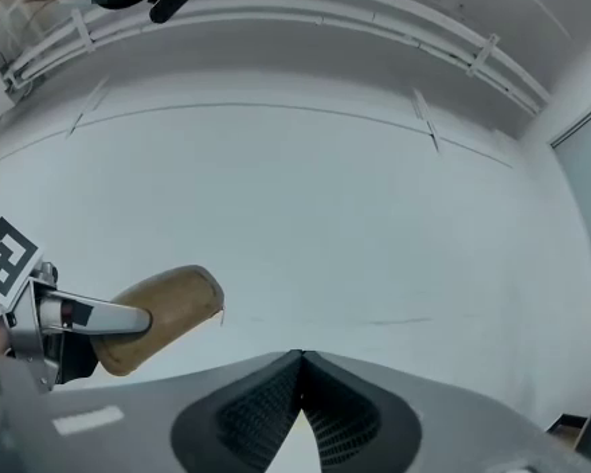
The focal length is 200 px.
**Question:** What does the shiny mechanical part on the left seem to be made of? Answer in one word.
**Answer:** Metal

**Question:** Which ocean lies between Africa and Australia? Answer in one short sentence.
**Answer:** The Indian Ocean lies between Africa and Australia.

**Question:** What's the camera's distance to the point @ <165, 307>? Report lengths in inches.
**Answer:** About 7.5 inches.

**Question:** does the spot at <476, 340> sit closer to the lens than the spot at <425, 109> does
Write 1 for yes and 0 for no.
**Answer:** 1

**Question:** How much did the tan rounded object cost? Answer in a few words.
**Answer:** Can't tell from the photo.

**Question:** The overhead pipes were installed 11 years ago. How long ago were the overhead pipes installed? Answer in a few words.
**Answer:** 11 years ago

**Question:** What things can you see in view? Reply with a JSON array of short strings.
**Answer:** ["tan rounded object", "metal gripper", "black and white square marker", "black gripper fingers", "white wall", "overhead pipes"]

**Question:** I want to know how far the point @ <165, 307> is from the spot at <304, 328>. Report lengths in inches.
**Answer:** About 20.9 inches.

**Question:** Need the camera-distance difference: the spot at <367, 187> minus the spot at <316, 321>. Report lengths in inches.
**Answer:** About 8.3 inches.

